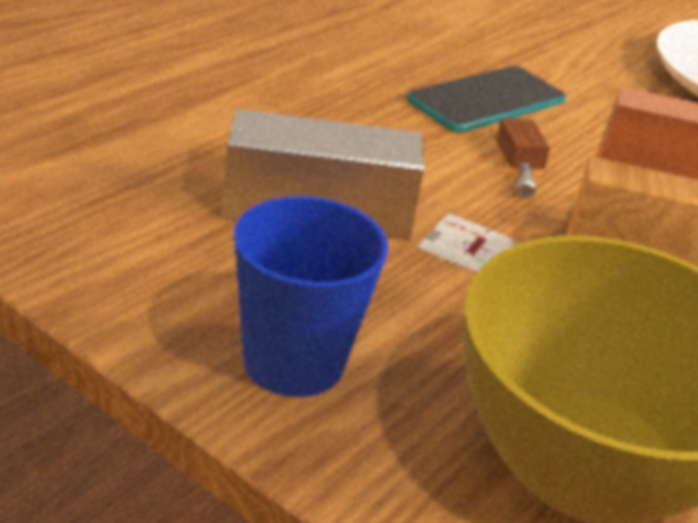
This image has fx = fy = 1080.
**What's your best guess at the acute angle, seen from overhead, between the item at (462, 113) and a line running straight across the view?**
38 deg.

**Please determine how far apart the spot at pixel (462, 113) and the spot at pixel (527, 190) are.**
12 cm.

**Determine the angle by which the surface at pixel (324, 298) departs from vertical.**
8 deg.

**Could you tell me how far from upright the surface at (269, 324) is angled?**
8 deg.

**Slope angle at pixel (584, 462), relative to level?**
80 deg.

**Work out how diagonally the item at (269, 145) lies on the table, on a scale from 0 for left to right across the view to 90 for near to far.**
1 deg.

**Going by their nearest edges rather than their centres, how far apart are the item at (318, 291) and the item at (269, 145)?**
10 cm.

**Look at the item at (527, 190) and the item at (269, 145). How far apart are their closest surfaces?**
9 cm.

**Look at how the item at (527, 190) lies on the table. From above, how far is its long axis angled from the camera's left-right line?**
83 deg.

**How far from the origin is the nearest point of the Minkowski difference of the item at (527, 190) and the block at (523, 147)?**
1 cm.

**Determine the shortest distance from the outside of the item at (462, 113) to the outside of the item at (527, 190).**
7 cm.

